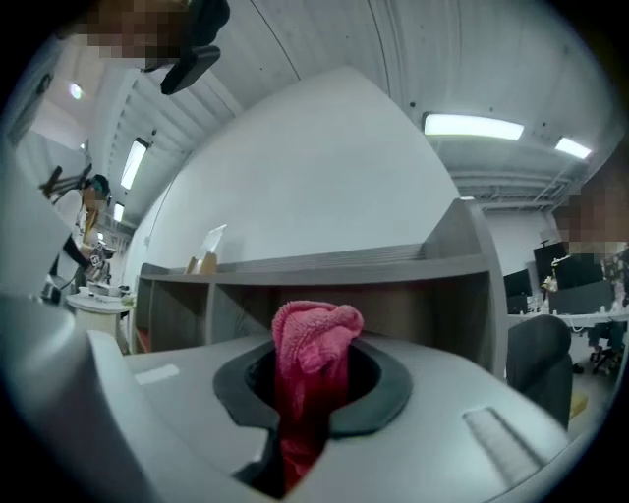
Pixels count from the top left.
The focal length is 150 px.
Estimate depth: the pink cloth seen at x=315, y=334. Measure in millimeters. 71
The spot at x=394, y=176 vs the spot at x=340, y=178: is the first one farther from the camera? No.
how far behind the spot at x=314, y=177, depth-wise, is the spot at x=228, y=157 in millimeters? 265
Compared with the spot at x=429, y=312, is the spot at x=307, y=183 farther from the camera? Yes.
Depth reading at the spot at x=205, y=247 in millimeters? 322
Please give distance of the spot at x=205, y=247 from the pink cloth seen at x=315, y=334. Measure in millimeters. 373
